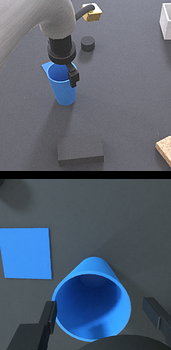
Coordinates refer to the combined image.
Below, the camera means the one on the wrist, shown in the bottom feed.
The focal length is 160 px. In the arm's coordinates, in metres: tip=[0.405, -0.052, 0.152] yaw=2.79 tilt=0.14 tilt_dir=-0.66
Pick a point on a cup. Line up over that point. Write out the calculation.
Cup: pixel (92, 302)
Where the gripper would land: (99, 270)
Error right in the picture ≈ -0.011 m
Error up in the picture ≈ -0.033 m
Picture right, in the arm's axes = (cos(yaw), sin(yaw)) = (cos(2.79), sin(2.79)) = (-0.939, 0.344)
Picture up, in the arm's axes = (-sin(yaw), cos(yaw)) = (-0.344, -0.939)
Move = error right · picture right + error up · picture up = -0.011 · (-0.939, 0.344) + (-0.033) · (-0.344, -0.939) = (0.022, 0.027) m
Target = tip + move = (0.405, -0.052) + (0.022, 0.027) = (0.427, -0.025) m
Length of the move = √(0.022² + 0.027²) = 0.035 m
Already lined up (within 0.02 m)? 0.035 ≥ 0.02, so no
